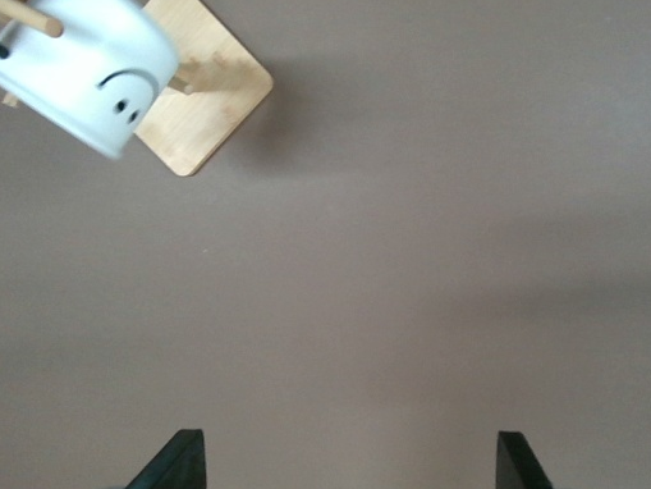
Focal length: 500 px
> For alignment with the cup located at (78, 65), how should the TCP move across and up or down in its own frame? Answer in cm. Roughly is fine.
left by 17 and up by 17
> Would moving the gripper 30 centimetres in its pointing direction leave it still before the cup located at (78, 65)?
no
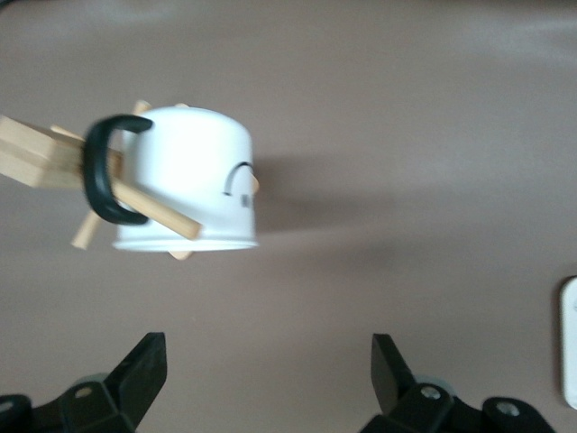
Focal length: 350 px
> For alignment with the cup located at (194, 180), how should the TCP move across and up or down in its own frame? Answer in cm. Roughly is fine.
left by 5 and up by 8
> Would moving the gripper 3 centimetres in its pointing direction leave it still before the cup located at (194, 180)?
yes
